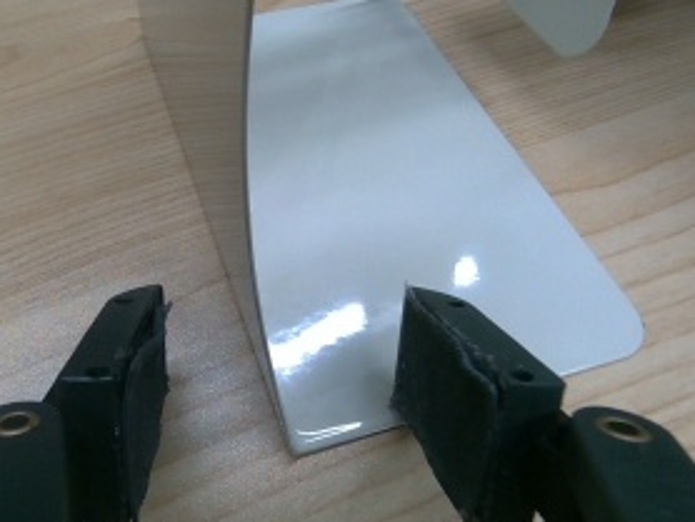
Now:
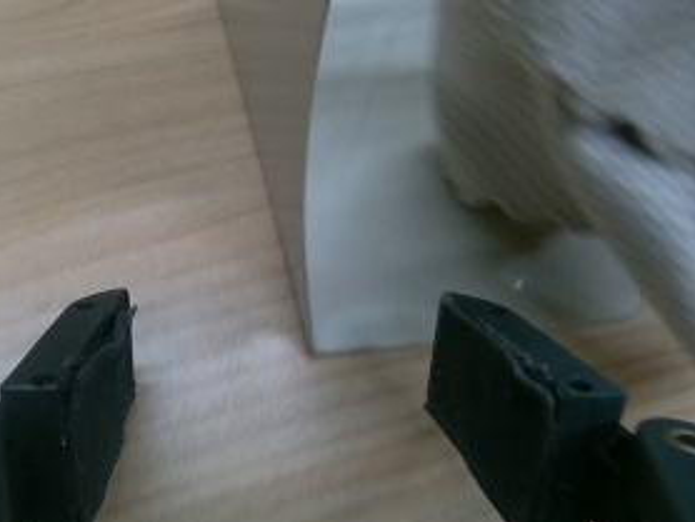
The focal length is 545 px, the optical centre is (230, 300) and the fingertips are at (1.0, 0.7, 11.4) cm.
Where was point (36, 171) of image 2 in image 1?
out of view
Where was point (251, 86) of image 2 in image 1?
[191, 138]
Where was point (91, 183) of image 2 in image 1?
[35, 269]
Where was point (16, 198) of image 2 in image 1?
out of view
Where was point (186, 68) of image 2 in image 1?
[127, 125]
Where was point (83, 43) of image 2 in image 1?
[19, 108]
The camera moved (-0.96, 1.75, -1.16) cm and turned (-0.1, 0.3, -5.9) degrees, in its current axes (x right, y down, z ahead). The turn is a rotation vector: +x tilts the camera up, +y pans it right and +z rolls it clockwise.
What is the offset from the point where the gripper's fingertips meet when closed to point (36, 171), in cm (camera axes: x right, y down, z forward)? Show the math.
Match in image 1: out of view, so can't triangulate
Depth by eye ~ 13.6 cm
Right of the camera = (x - centre x) * depth / focal length = (36 - 230) * 13.6 / 545 = -4.8 cm
Down from the camera = (y - centre y) * depth / focal length = (171 - 300) * 13.6 / 545 = -3.2 cm
Offset = (right, down, depth) - fingertips = (-4.8, -3.2, 13.6) - (1.0, 0.7, 11.4) = (-5.8, -3.9, 2.2) cm
Between the fingers? no
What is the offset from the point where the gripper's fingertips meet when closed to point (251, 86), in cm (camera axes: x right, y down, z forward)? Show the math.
Match in image 1: (191, 138)
Lens distortion: small
Without the rotation = (191, 138) rotated by (0.1, -0.3, 5.9) degrees = (205, 134)
Parallax in y = 134 - 86 = 48 px
Pixels from centre = 134 - 300 = -166 px
Depth = (focal length * move down - pixels from centre * move ahead) / parallax = (545 * 1.75 - (-166) * (-1.16)) / 48 = (953.75 - 192.56) / 48 = 761.19 / 48 = 15.9 cm
Right of the camera = (x - centre x) * depth / focal length = (251 - 230) * 15.9 / 545 = 0.6 cm
Down from the camera = (y - centre y) * depth / focal length = (86 - 300) * 15.9 / 545 = -6.2 cm
Offset = (right, down, depth) - fingertips = (0.6, -6.2, 15.9) - (1.0, 0.7, 11.4) = (-0.4, -6.9, 4.5) cm
Between the fingers? no
